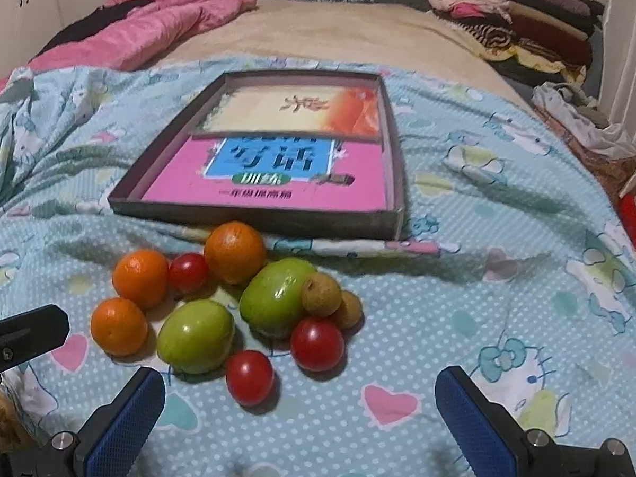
<question>Is the orange at pixel (139, 278) lost if only the right half of the frame is kept?</question>
<answer>Yes.</answer>
<question>If a robot told to pick up whichever of the orange at pixel (139, 278) or the green fruit at pixel (271, 302) is on the left grabbed the wrong one, which did it grab?</question>
<answer>The green fruit.</answer>
<question>If someone subtracted the length of the small brown fruit at pixel (321, 292) from the length of the green fruit at pixel (271, 302) and got a positive number, did they make an error?</question>
<answer>No.</answer>
